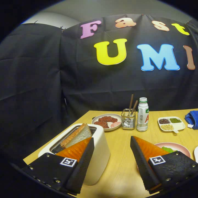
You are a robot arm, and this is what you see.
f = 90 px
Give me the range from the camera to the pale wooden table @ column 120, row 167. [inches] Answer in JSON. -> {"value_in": 8.6}
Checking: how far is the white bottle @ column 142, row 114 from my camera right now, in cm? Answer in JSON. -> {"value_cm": 37.8}
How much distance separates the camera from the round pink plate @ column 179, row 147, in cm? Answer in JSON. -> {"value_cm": 18.3}
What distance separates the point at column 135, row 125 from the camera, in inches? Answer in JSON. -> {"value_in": 18.8}
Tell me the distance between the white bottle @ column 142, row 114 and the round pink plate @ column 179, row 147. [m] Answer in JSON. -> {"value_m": 0.252}
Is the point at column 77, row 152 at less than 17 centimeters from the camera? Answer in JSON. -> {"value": true}
